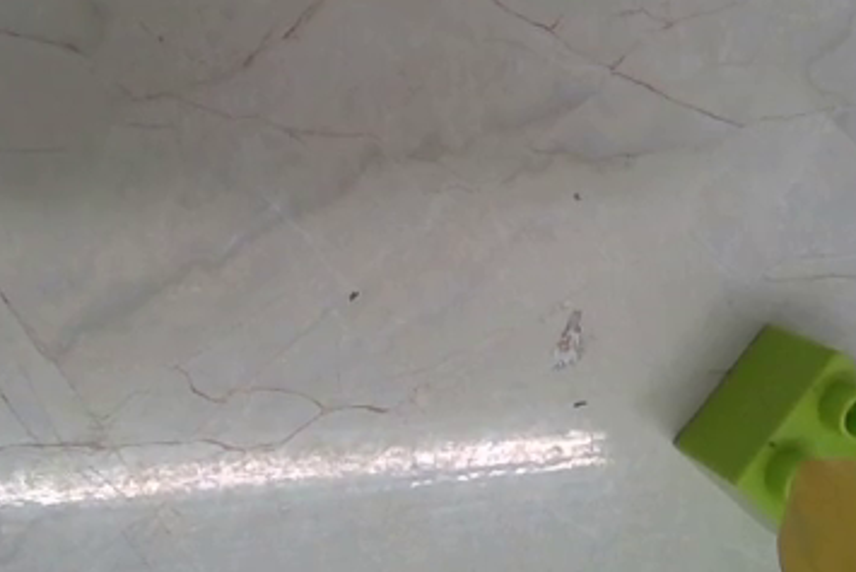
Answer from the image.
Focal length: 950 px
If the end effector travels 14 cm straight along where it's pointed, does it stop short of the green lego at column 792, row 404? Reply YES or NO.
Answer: NO
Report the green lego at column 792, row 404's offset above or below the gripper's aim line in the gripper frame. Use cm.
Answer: 4.4 cm down.
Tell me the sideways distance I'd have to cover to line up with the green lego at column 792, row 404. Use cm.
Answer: 8.9 cm right.
